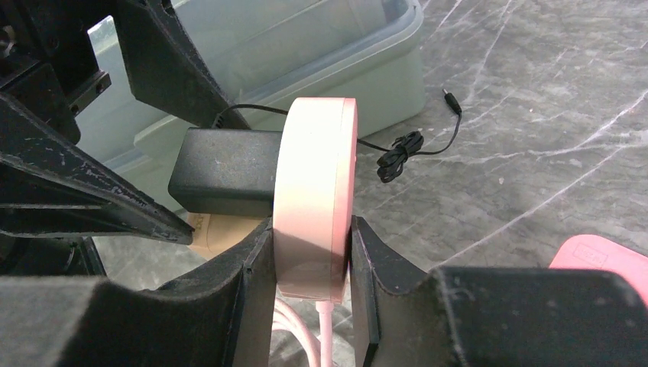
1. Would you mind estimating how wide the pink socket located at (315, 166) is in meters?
around 0.029 m
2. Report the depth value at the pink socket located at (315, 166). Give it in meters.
around 0.123 m
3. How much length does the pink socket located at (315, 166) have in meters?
around 0.085 m
